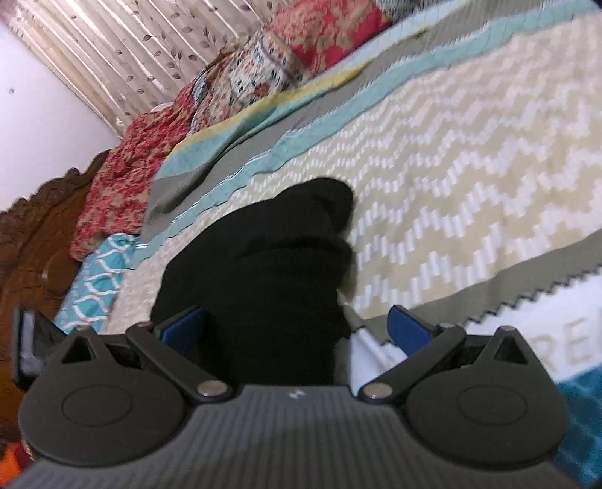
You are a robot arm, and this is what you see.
Find the distance between the leaf-print curtain at (113, 49) and the camera. Round it.

The leaf-print curtain at (113, 49) has a depth from the camera of 99 centimetres.

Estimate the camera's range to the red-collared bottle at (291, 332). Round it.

There isn't a red-collared bottle in this view.

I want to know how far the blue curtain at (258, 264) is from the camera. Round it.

I can't answer that: there isn't a blue curtain in the photo.

